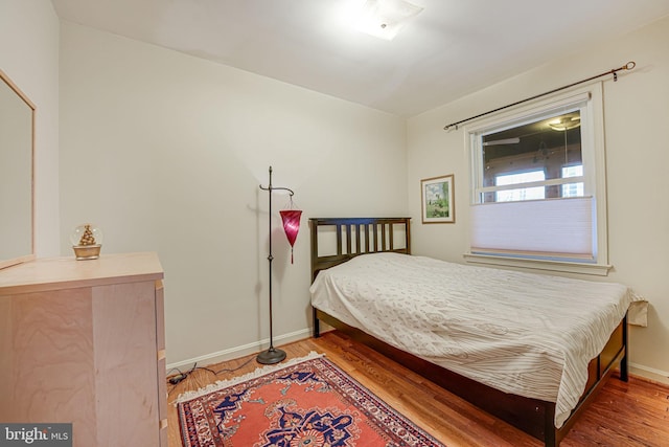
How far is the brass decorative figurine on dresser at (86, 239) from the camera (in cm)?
141.1
